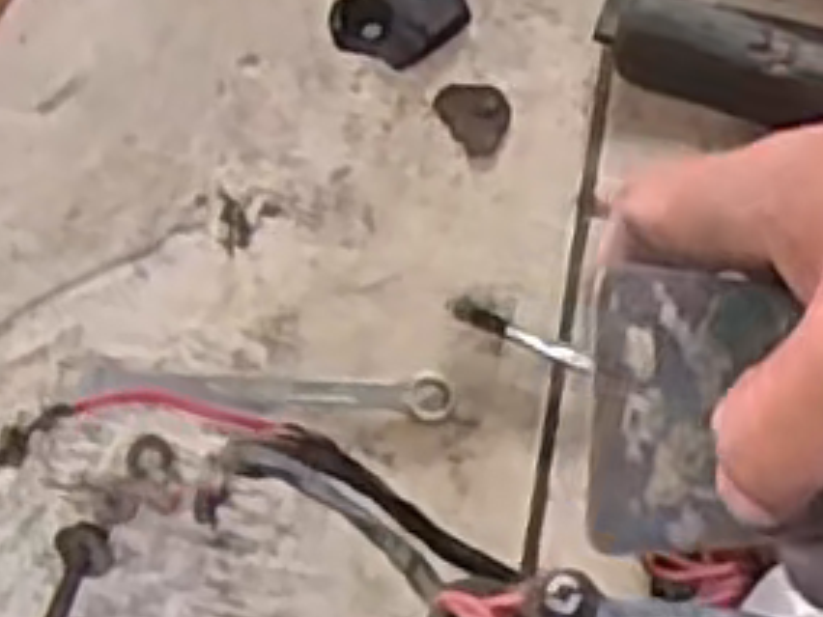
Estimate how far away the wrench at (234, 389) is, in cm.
64.9
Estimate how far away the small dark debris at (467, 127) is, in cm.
70.3
